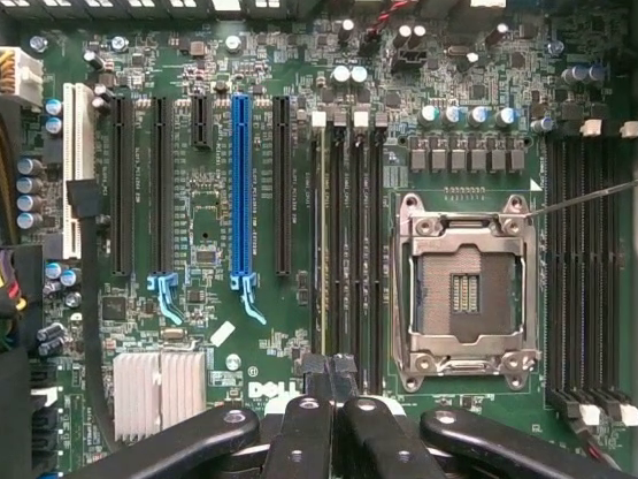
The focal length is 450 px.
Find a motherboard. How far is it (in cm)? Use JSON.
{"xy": [322, 188], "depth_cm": 21.1}
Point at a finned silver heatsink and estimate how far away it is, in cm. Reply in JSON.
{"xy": [159, 386], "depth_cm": 22.7}
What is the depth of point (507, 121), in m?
0.230
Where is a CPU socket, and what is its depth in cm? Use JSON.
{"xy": [466, 266], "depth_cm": 23.4}
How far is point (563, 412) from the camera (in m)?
0.225
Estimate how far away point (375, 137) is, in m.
0.226
